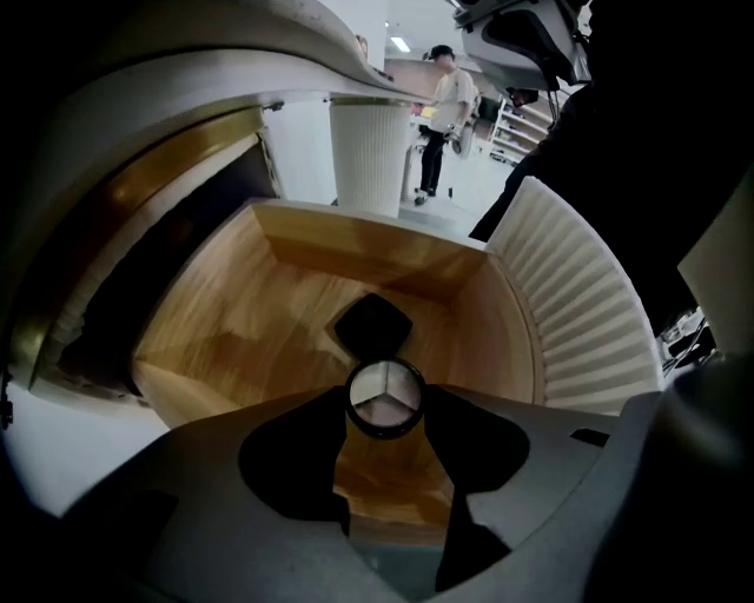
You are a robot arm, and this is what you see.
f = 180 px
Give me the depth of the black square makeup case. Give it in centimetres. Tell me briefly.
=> 19.5 centimetres.
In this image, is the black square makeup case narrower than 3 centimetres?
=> no
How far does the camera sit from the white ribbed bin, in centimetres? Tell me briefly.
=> About 49.1 centimetres.
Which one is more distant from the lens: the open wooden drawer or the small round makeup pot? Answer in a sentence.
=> The open wooden drawer, it's more distant.
